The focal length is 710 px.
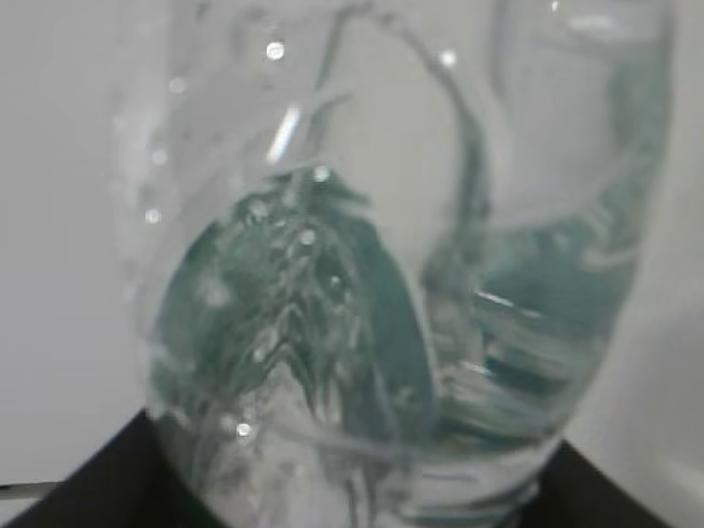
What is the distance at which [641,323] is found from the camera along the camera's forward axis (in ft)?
0.684

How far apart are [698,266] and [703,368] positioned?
0.085 feet

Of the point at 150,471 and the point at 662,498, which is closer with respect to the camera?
the point at 150,471

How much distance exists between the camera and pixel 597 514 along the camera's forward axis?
0.268 ft

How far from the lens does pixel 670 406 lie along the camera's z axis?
0.649 feet

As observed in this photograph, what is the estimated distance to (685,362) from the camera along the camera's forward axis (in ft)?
0.627

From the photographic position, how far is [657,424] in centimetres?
20.3

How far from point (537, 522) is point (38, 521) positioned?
5.6cm

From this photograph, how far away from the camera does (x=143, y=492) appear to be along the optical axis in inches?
3.32

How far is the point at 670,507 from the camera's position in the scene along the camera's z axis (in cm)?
19.9

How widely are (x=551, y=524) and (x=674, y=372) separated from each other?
129 millimetres

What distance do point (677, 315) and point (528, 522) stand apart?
12.3 centimetres

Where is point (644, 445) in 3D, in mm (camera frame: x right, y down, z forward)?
(83, 51, 209)

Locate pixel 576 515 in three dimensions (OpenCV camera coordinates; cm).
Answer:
(2.5, 2.8, 8.2)

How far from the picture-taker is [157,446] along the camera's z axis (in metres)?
0.093

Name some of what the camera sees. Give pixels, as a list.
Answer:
- clear ribbed bottle (388, 260)
